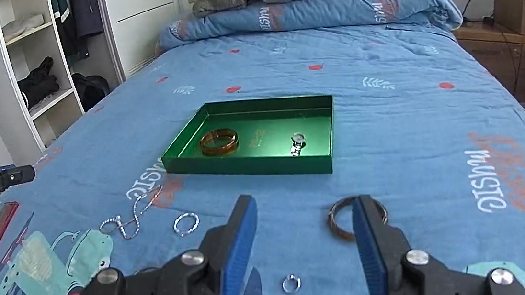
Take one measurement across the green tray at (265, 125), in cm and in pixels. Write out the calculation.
Physical size ≈ 30.4 cm
Opposite edges: (178, 134), (332, 134)
Size in pixels = 332 − 178 = 154 px
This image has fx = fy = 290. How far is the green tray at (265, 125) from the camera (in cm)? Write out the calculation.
Depth = focal length × physical size ÷ size in pixels = 290 × 30.4 ÷ 154 = 57.2 cm
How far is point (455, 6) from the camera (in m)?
1.22
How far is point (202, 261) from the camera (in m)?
0.07
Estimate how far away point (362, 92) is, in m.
0.70
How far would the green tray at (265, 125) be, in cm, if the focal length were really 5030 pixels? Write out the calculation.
Depth = focal length × physical size ÷ size in pixels = 5030 × 30.4 ÷ 154 = 992.9 cm
